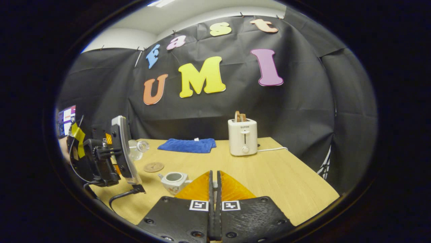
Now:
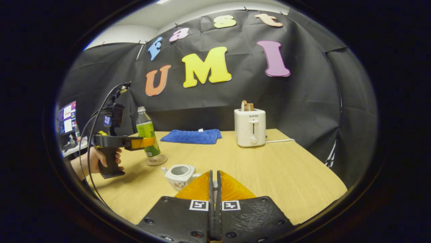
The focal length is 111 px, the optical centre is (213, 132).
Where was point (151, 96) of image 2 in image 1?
[148, 104]
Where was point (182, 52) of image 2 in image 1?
[179, 61]
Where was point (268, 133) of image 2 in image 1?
[261, 142]
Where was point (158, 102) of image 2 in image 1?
[156, 111]
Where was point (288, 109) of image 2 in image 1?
[282, 117]
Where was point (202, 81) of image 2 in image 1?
[198, 92]
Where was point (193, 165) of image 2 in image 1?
[187, 172]
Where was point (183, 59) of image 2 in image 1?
[179, 69]
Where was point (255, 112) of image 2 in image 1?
[246, 123]
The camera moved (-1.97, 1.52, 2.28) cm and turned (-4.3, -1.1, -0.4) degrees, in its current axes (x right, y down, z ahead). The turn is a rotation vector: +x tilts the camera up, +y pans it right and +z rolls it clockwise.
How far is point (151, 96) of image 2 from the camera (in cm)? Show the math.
Match in image 1: (148, 104)
Lens distortion: too large to triangulate
Estimated depth ≈ 90.0 cm
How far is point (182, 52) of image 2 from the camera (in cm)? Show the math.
Match in image 1: (179, 61)
Lens distortion: too large to triangulate
Estimated depth ≈ 68.6 cm
